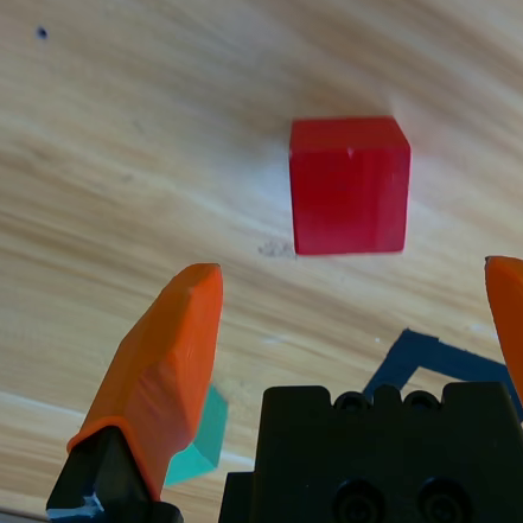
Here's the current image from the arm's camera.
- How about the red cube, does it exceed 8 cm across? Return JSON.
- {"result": false}
